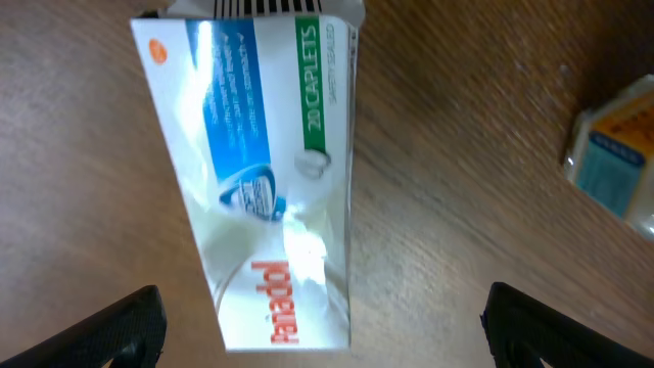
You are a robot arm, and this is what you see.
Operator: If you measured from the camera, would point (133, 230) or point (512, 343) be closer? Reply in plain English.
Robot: Between point (512, 343) and point (133, 230), the nearer to the camera turns out to be point (512, 343).
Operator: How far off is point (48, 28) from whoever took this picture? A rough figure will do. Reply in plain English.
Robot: From where the picture was taken, point (48, 28) is about 10 cm away.
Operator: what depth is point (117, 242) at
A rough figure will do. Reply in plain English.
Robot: From where the picture was taken, point (117, 242) is about 14 cm away.
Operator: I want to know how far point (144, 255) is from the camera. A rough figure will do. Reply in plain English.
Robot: Point (144, 255) is at a depth of 14 cm.
